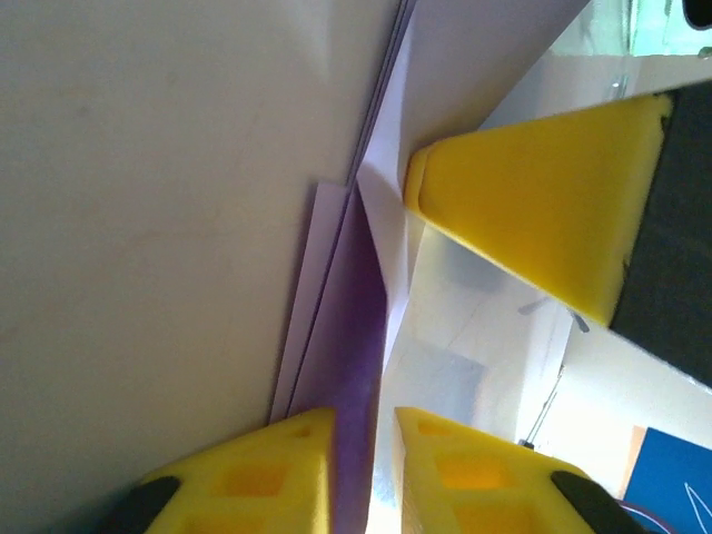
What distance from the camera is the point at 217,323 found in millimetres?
68

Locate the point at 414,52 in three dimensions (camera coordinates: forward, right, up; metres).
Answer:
(0.095, 0.013, 0.047)

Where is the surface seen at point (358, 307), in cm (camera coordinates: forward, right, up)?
(9.8, 0.0, -0.9)

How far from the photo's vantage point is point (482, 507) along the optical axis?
2.26 inches

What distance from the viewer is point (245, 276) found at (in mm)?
71

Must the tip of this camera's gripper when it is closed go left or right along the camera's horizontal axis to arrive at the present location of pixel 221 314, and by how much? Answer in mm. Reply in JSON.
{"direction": "left", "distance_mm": 23}

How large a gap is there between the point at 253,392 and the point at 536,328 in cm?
30.6

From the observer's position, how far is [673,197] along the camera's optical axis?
0.06 m

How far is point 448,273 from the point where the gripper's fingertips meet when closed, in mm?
69

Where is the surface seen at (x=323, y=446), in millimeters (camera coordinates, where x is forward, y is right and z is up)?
(73, -6, -30)

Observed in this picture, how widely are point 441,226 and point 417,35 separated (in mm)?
44

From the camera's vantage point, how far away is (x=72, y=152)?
4.6 centimetres

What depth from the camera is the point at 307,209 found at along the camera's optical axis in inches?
3.11

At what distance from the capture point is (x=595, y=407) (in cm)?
65.1

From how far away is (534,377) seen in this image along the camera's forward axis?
1.333 feet

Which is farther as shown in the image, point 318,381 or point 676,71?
point 676,71

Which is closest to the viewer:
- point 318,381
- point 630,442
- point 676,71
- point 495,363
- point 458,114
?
point 318,381

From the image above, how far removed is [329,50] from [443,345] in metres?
0.12

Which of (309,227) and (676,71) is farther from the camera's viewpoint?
(676,71)

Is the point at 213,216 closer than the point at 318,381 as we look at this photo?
Yes

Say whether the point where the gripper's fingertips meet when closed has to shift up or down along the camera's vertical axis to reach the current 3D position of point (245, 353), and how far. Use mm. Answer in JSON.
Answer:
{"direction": "up", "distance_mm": 20}

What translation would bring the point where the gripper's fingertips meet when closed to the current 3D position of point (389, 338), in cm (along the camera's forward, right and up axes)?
(2.4, 0.7, 1.5)

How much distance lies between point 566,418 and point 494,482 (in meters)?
0.71

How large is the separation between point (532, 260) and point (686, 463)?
720 millimetres

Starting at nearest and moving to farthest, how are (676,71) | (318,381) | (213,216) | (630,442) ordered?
1. (213,216)
2. (318,381)
3. (676,71)
4. (630,442)

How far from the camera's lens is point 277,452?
71mm
